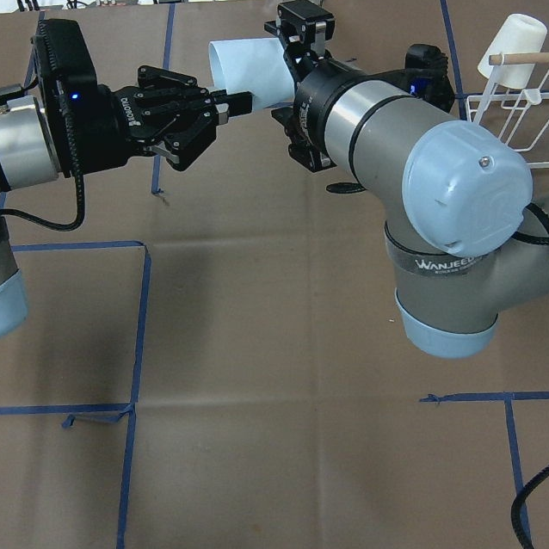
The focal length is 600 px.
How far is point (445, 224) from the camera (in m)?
0.356
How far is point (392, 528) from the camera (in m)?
0.717
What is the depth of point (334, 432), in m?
0.769
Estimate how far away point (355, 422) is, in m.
0.772
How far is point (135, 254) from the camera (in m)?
0.893
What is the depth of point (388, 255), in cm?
86.7
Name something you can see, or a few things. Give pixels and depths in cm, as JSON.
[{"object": "white ikea cup", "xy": [520, 33], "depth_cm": 81.9}]
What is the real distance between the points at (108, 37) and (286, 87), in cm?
61.8
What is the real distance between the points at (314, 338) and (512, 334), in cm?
26.6
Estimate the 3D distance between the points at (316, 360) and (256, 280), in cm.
14.5
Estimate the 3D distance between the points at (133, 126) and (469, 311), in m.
0.323
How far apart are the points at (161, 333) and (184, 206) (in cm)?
20.1
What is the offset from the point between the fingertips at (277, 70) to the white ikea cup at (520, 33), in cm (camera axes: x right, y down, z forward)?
32.3, -11.0, 20.7
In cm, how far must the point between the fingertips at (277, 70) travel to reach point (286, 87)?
2.8
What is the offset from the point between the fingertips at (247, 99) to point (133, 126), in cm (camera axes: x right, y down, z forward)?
-9.5, 3.7, -5.4
